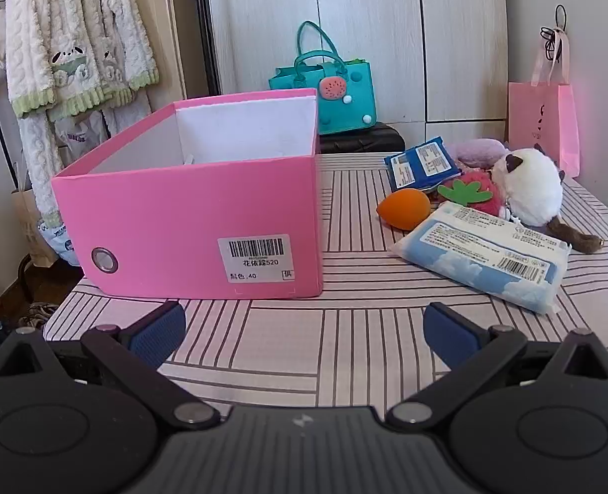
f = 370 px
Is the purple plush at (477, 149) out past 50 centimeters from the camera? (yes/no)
No.

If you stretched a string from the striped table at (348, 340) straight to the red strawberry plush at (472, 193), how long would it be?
They're about 20.4 centimeters apart.

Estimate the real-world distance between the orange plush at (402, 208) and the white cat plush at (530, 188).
It's about 13.2 centimeters.

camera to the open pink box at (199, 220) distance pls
Somewhere near 24.2 centimeters.

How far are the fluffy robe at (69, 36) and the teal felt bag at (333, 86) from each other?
That's roughly 78.3 centimeters.

